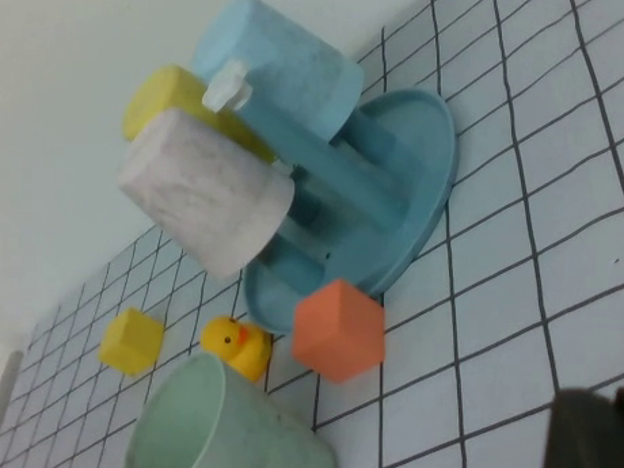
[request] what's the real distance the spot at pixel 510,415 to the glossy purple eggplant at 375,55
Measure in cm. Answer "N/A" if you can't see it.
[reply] N/A
[request] What depth would a depth sensor at the camera report for the orange cube at 337,330 (cm)? Answer "N/A" if you can't see it.
[reply] Approximately 40.7 cm
[request] Locate any cup and estimate the distance from the camera (cm). Answer "N/A" if you can't see it.
[reply] 232,457, 35.8 cm
